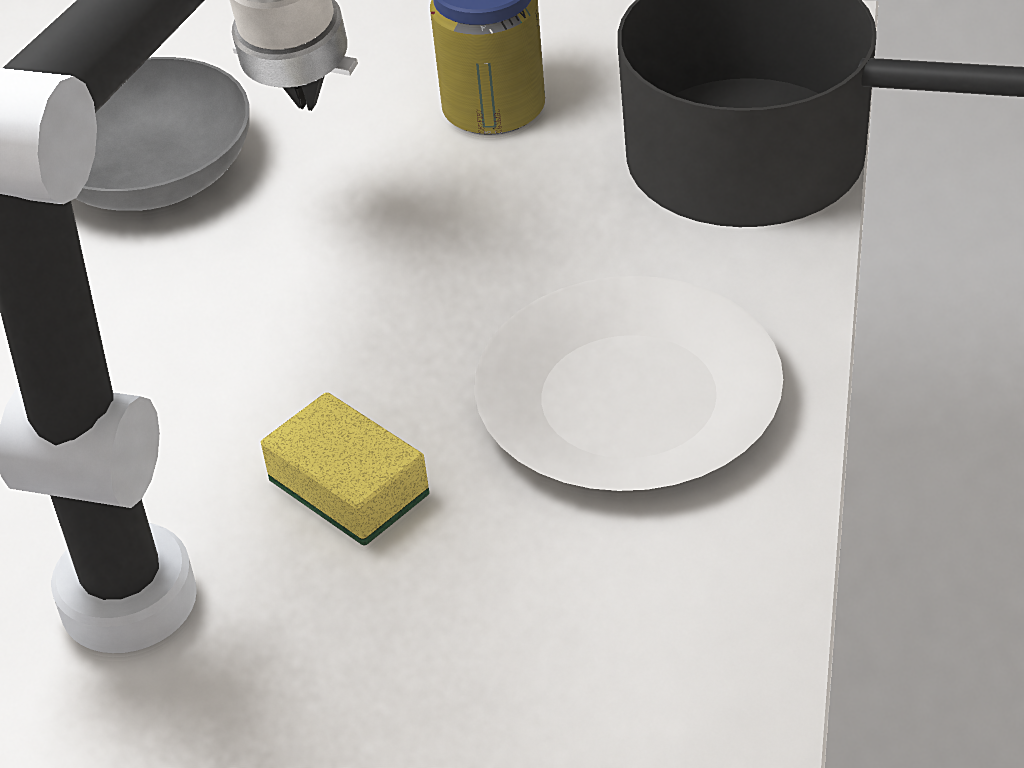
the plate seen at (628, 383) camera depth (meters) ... 1.5
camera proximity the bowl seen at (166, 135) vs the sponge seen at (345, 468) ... sponge
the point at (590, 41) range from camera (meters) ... 1.8
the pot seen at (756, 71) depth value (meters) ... 1.7
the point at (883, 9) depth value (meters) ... 3.1
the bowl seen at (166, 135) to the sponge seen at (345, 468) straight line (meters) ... 0.5
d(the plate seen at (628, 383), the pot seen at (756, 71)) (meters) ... 0.4
